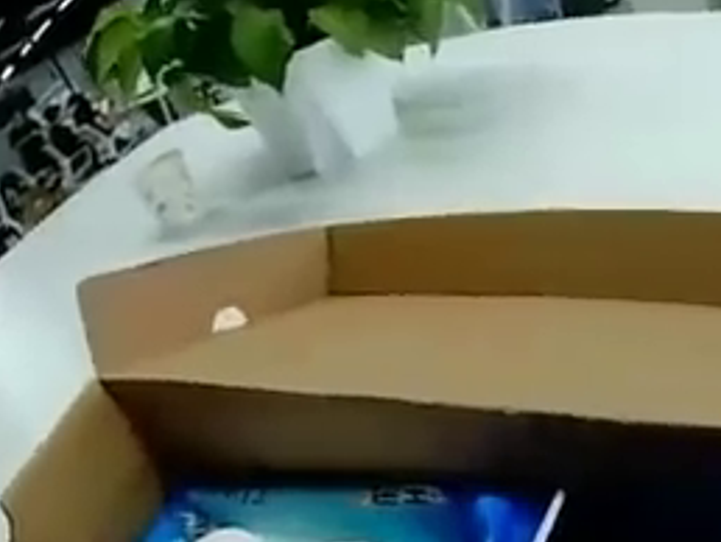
Q: depth of the folded-back lid located at (582, 266)
Roughly is fine.
A: About 261 mm.
Q: I want to know how far the spot at (345, 143) is from the folded-back lid located at (582, 266). Roughly is fine.
A: It comes to 361 mm.
Q: I'd like the distance from the camera to the spot at (571, 29). Roughly is fine.
A: Around 867 mm.
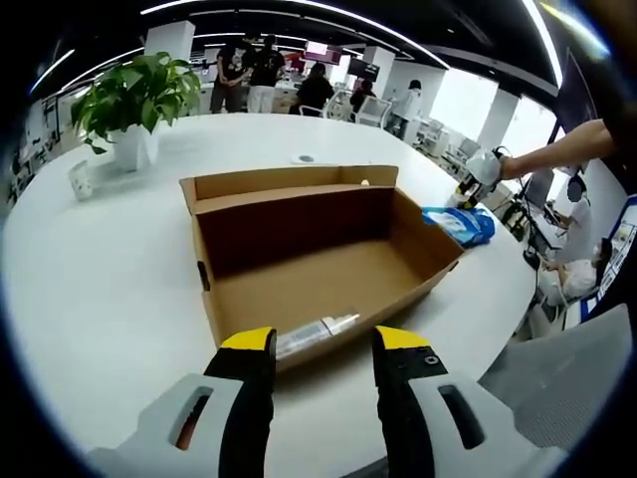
Q: depth of the spot at (337, 193)
Roughly is fine.
A: About 264 mm.
Q: I want to know how far the pale tube located at (314, 332) is from the wipes pack located at (456, 224). Roughly is fine.
A: It comes to 367 mm.
Q: I'd like the distance from the camera to the wipes pack located at (456, 224). Roughly is fine.
A: Around 384 mm.
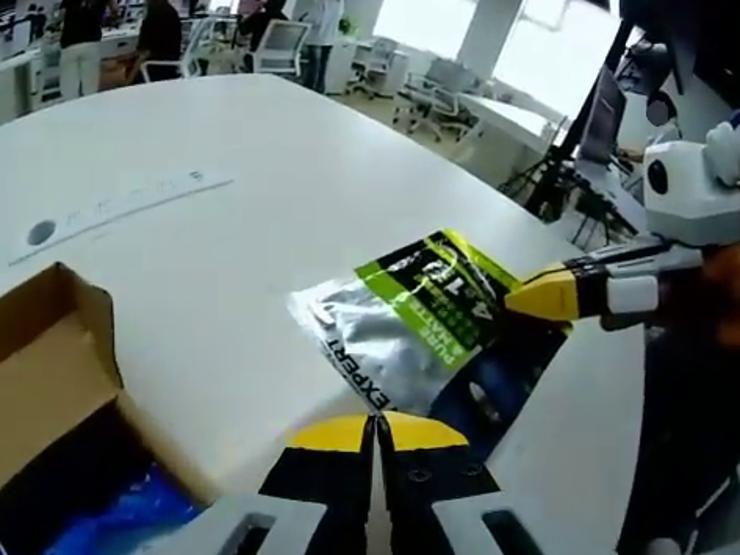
Q: depth of the spot at (140, 268)
Roughly is fine.
A: About 244 mm.
Q: I want to know how far the green-and-silver pouch located at (415, 325) is from the spot at (571, 89). Roughly is fine.
A: It comes to 4893 mm.
Q: I'd like the distance from the camera to the spot at (559, 114). Roughly is fine.
A: Around 3588 mm.
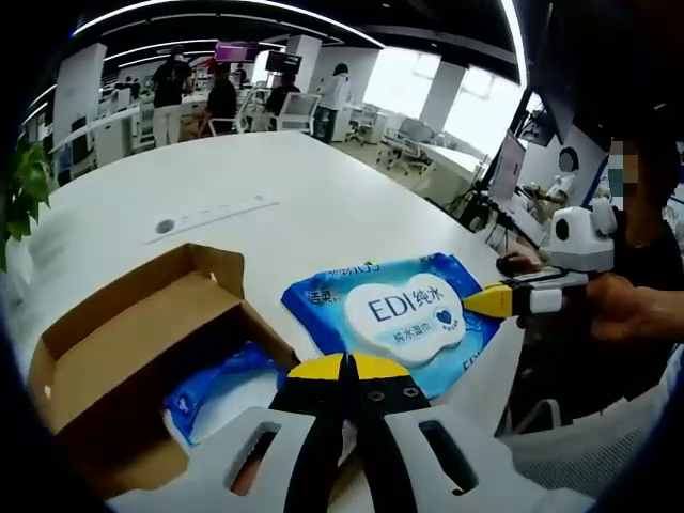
Q: depth of the white desk located at (321, 193)
Roughly is fine.
A: About 531 mm.
Q: I want to know how far the blue soft pack located at (211, 387) is from the blue wet-wipe pack located at (391, 315). Roughly is fine.
A: It comes to 156 mm.
Q: I'd like the distance from the camera to the blue wet-wipe pack located at (391, 315). Roughly is fine.
A: Around 145 mm.
